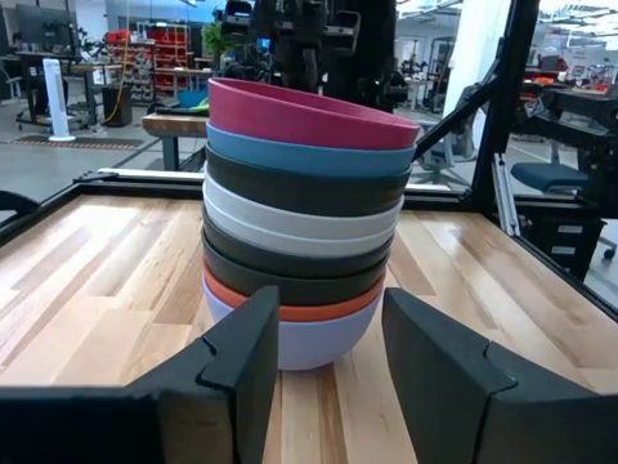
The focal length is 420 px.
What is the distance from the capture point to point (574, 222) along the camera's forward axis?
805 millimetres

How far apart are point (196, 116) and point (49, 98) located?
4.302 metres

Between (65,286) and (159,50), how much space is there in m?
5.534

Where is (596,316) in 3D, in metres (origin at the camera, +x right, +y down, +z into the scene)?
(0.326, 0.096, 0.474)

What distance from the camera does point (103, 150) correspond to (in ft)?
15.547

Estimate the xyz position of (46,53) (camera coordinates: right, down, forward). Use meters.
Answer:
(-3.260, -2.218, 5.084)

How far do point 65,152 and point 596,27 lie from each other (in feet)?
19.106

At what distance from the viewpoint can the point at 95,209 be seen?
2.211ft

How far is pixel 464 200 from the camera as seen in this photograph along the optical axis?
2.591ft

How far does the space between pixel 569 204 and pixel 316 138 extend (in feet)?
2.552

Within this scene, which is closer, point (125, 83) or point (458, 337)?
point (458, 337)

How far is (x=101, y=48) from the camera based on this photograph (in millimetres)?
5174

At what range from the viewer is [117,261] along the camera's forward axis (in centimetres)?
51.3

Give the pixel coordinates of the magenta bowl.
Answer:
[310,108]

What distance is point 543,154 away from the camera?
4.712 m

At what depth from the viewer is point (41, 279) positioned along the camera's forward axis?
460mm

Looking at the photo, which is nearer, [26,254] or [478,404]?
[478,404]

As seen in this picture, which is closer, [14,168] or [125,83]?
[14,168]
